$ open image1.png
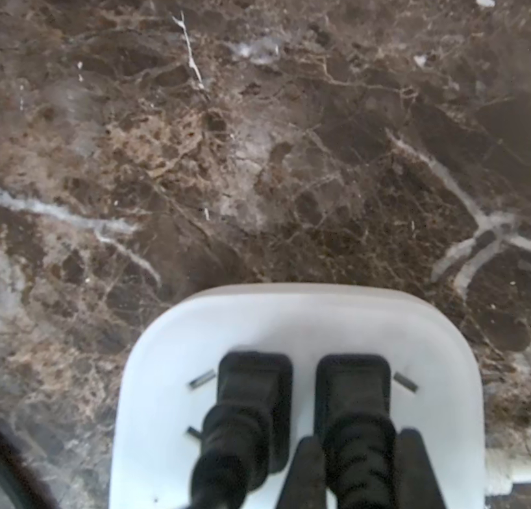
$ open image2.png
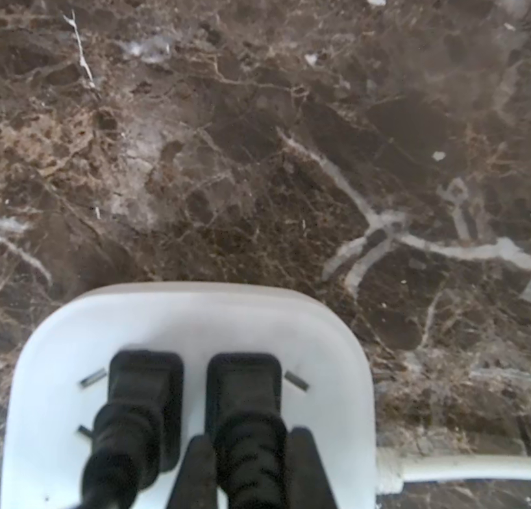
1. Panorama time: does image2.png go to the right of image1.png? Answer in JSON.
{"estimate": "yes"}
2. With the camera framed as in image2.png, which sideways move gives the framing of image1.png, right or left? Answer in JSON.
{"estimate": "left"}
